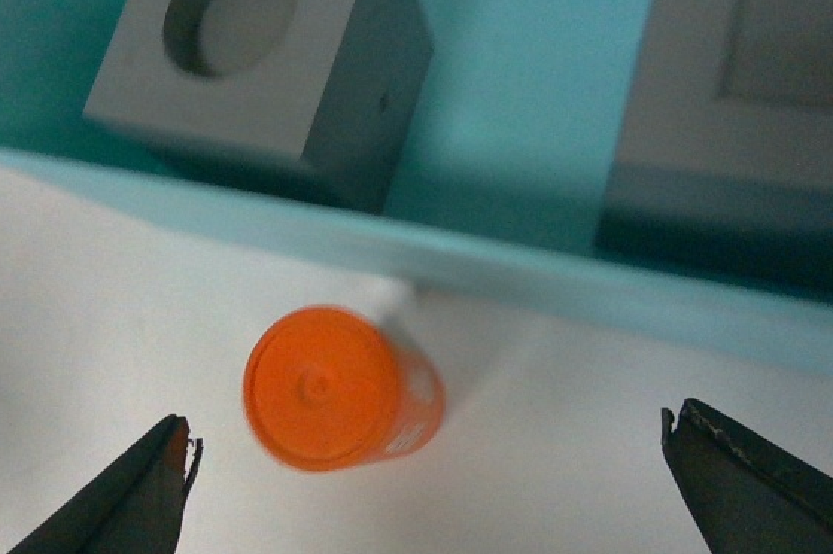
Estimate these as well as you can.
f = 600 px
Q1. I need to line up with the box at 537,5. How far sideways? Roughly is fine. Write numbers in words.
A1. Right: seven centimetres.

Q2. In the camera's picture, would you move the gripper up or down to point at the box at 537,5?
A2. Up.

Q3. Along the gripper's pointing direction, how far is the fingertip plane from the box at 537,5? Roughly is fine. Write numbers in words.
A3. Twenty-one centimetres.

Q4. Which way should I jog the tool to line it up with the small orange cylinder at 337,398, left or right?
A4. Left.

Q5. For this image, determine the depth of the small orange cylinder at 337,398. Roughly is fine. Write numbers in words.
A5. Seventeen centimetres.

